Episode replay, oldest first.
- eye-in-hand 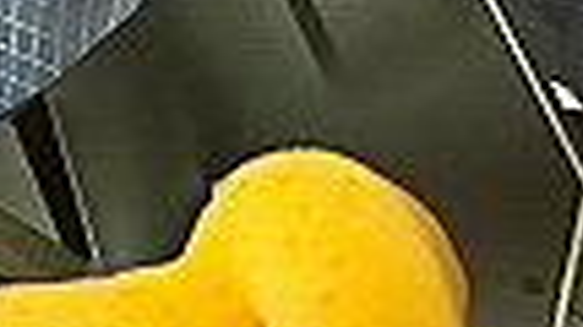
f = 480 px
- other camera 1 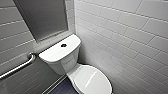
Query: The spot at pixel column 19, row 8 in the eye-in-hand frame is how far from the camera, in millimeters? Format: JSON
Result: {"result_mm": 762}
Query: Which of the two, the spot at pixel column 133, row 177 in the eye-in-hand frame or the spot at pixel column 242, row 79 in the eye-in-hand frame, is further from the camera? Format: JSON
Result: {"result": "spot at pixel column 133, row 177 in the eye-in-hand frame"}
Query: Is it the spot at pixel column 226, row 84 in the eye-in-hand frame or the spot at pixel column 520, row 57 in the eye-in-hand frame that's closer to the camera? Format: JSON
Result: {"result": "spot at pixel column 520, row 57 in the eye-in-hand frame"}
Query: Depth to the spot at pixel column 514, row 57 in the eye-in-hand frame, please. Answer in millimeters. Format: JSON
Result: {"result_mm": 262}
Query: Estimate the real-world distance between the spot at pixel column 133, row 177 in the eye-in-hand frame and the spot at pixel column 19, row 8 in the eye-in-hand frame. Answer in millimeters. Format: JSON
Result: {"result_mm": 528}
